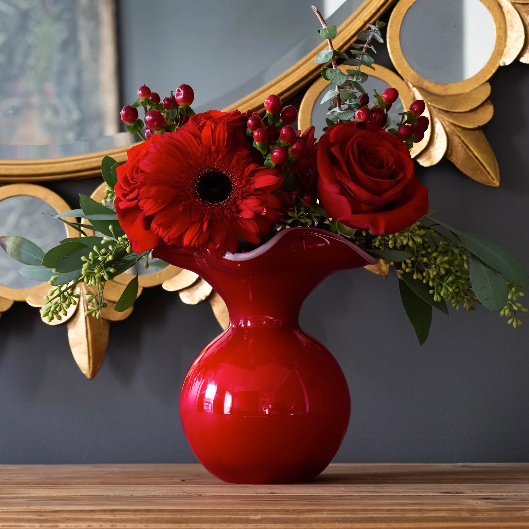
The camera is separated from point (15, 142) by 0.922 m.
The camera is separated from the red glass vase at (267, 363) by 0.662 m.
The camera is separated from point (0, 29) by 0.932 m.
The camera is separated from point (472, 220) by 0.886 m.
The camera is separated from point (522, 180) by 0.888 m.
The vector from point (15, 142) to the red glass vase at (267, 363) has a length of 0.439 m.
